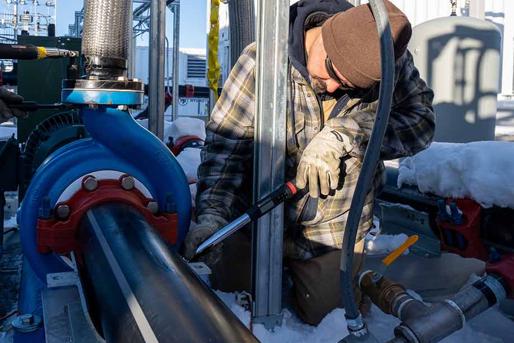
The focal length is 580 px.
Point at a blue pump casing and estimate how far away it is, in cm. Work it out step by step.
Location: (96, 157)
Edge pixels: (20, 218), (164, 146)
Apparent size = sqrt((164 - 20)^2 + (218 - 146)^2) = 161 px
Physical size: about 42.8 cm
Depth = focal length * physical size / apparent size = 580 * 42.8 / 161 = 154.2 cm
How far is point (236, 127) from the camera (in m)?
1.82
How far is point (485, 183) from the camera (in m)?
1.71
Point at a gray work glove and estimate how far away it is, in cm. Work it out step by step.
Location: (323, 162)
Edge pixels: (308, 193), (336, 130)
Apparent size = sqrt((336 - 308)^2 + (193 - 130)^2) = 69 px
Physical size: about 17.4 cm
Depth = focal length * physical size / apparent size = 580 * 17.4 / 69 = 146.3 cm
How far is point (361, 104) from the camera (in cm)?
186.9
